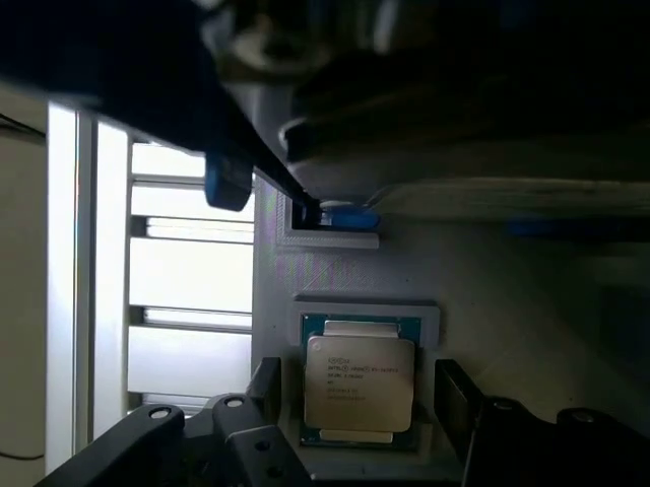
Question: Checking: how far is the spot at pixel (130,227) from my camera right now?
a: 16.9 centimetres
b: 12.1 centimetres
c: 23.7 centimetres
d: 8.6 centimetres
Answer: a: 16.9 centimetres

Question: In this picture, how far from the camera is the spot at pixel (532,227)?
a: 56.1 centimetres
b: 28.7 centimetres
c: 14.7 centimetres
d: 109.6 centimetres
Answer: c: 14.7 centimetres

Question: So how far away from us is the spot at pixel (399,269) in this picture?
a: 29.2 centimetres
b: 8.5 centimetres
c: 15.7 centimetres
d: 4.6 centimetres
Answer: c: 15.7 centimetres

Question: How much distance lies between the spot at pixel (53,392) and the spot at pixel (455,269), point to point?
a: 115.4 centimetres
b: 61.8 centimetres
c: 17.7 centimetres
d: 33.1 centimetres
Answer: c: 17.7 centimetres

Question: What distance is there between the spot at pixel (53,166) and the spot at pixel (130,227)?
a: 3.9 centimetres
b: 9.7 centimetres
c: 6.1 centimetres
d: 2.4 centimetres
Answer: a: 3.9 centimetres

Question: how far away is the spot at pixel (210,421) from the spot at pixel (532,227)
a: 21.0 centimetres
b: 4.6 centimetres
c: 12.6 centimetres
d: 7.6 centimetres
Answer: c: 12.6 centimetres

